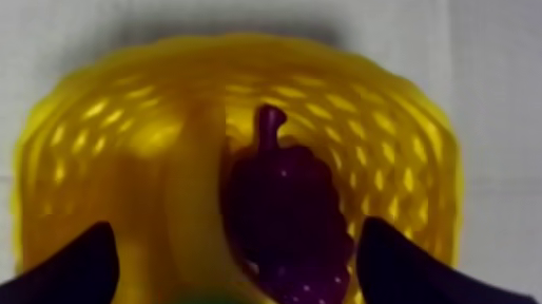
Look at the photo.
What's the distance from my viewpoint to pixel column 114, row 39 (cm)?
22.8cm
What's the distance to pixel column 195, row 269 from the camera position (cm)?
21.2cm
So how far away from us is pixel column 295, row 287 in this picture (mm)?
207mm
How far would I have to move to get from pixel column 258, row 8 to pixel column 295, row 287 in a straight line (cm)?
16.5cm
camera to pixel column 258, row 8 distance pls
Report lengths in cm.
24.4cm
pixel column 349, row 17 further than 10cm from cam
yep
